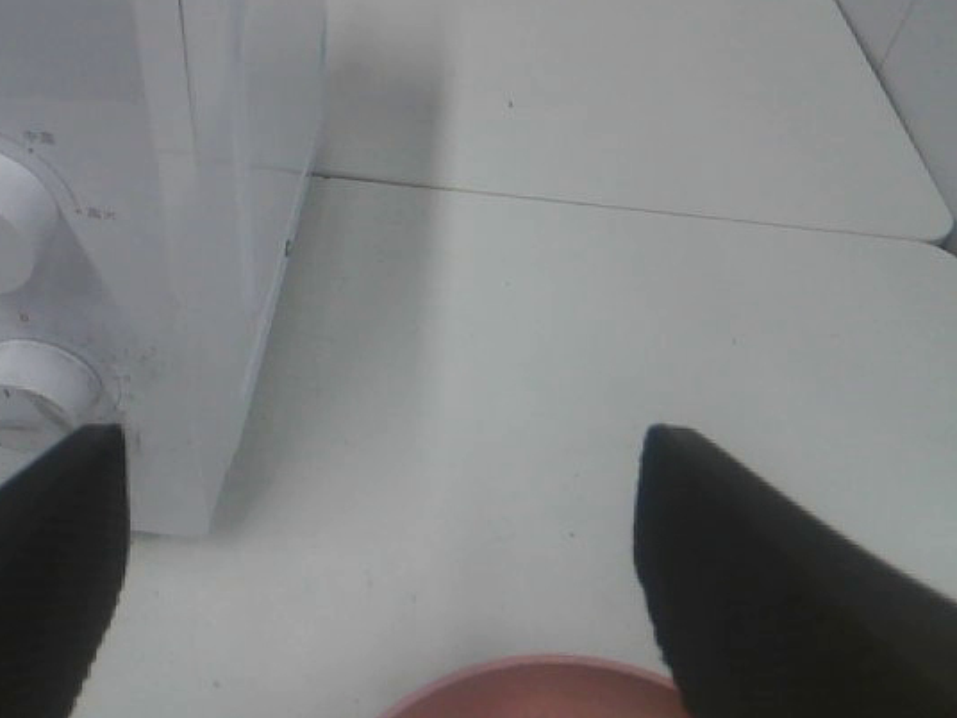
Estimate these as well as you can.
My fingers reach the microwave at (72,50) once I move 7.0 centimeters to the left, 4.3 centimeters up and 11.0 centimeters forward.
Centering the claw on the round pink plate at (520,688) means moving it 4.9 centimeters to the right and 18.0 centimeters down.
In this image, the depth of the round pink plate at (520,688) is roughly 31.4 centimeters.
